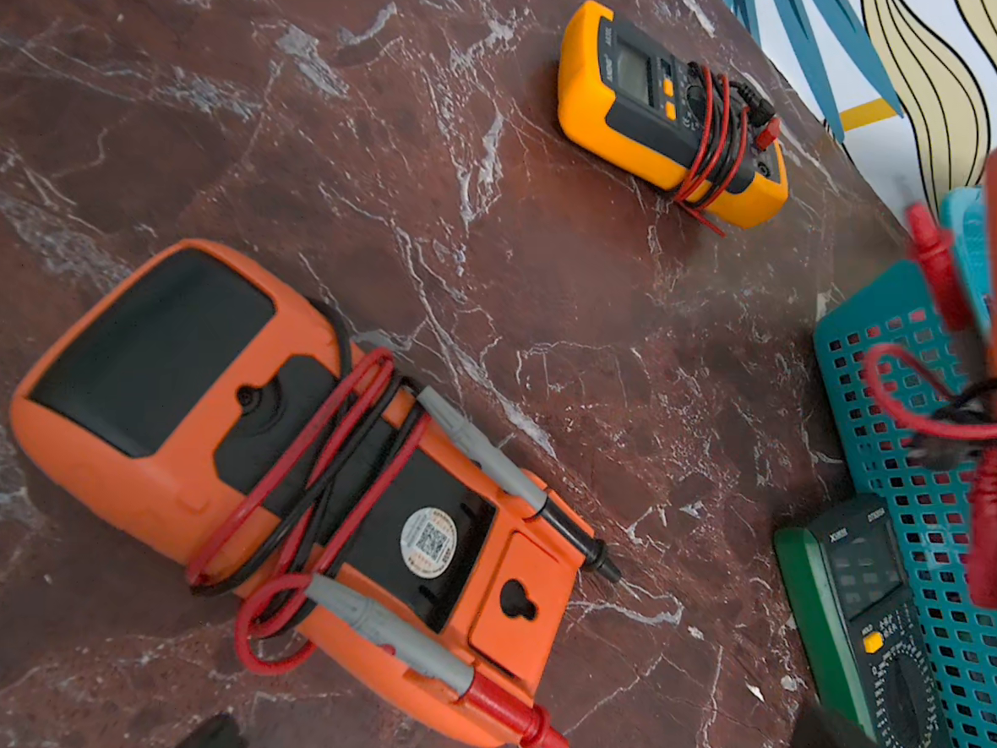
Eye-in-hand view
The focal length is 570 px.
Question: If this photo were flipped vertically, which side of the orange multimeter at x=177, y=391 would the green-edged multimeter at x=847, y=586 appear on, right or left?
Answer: Right.

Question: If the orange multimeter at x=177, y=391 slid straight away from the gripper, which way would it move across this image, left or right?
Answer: Left.

